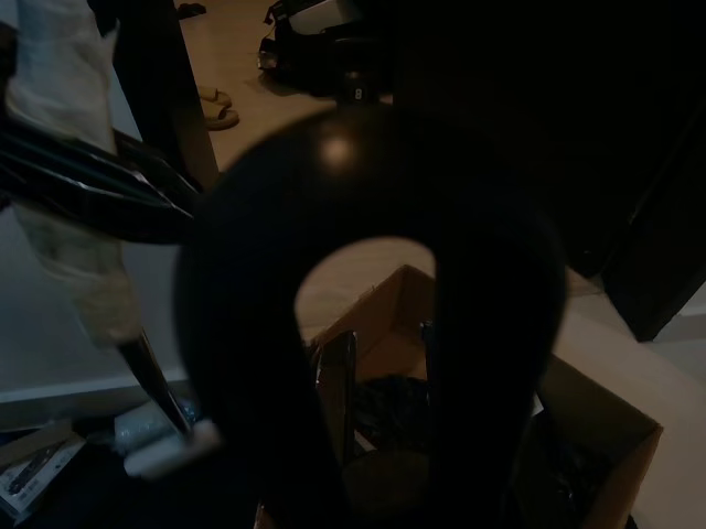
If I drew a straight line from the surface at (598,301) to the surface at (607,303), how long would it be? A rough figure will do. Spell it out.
seventeen millimetres
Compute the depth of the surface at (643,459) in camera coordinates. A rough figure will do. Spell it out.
five hundred sixteen millimetres
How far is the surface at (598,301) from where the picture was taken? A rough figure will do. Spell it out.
eight hundred ninety-one millimetres
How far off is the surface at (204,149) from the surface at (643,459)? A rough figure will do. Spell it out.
six hundred twenty-five millimetres
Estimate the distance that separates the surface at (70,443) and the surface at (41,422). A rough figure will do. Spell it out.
sixty-eight millimetres
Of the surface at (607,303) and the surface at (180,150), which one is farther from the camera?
the surface at (607,303)
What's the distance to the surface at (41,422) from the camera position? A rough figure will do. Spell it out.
six hundred eighty-one millimetres
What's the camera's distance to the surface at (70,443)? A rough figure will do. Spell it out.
six hundred fifty-six millimetres
